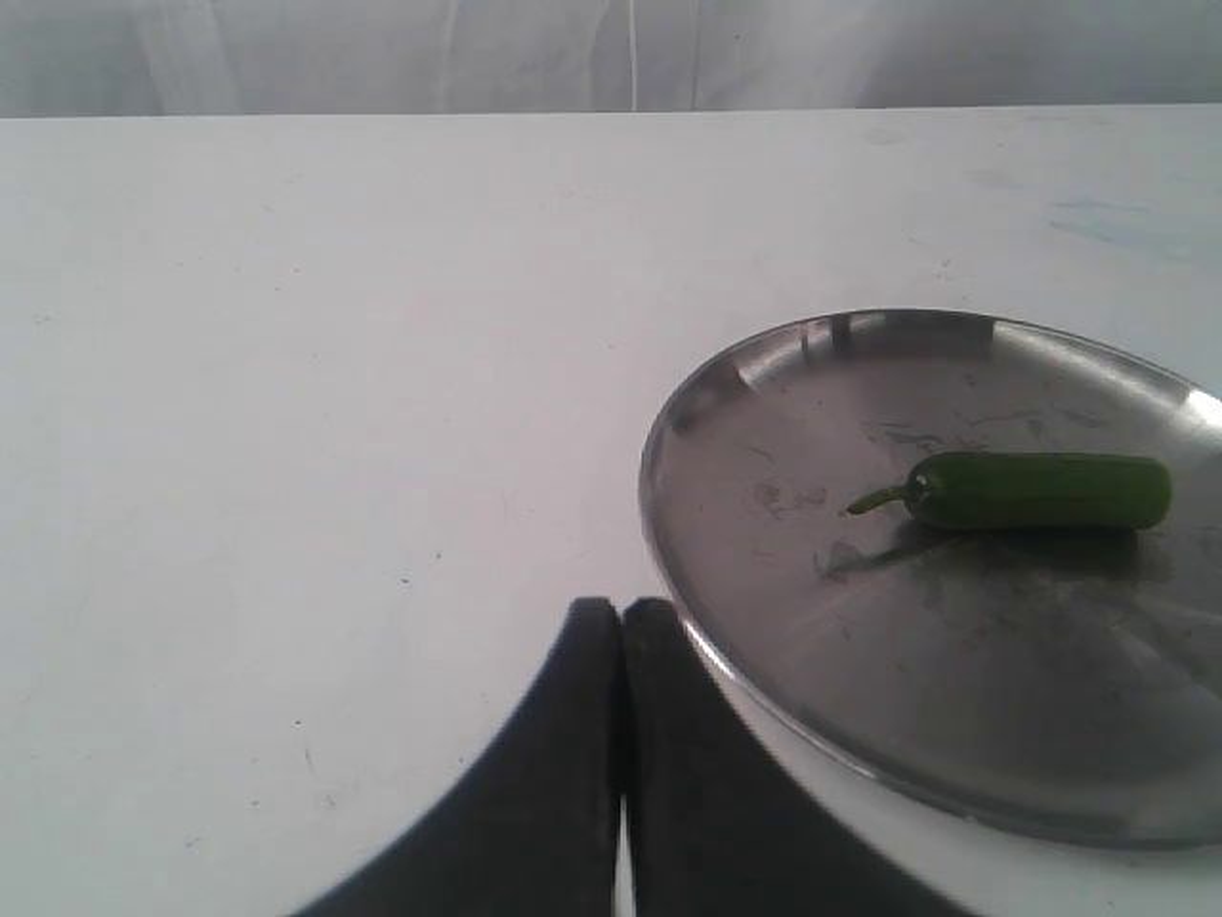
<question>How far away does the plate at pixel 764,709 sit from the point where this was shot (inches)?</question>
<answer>That's 11.0 in.</answer>
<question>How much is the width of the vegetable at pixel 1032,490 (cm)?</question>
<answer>Around 2.7 cm, I'd say.</answer>
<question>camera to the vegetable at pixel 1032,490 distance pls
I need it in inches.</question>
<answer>The depth is 13.1 in.</answer>
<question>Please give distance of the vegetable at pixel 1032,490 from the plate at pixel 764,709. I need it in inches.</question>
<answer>5.1 in or so.</answer>
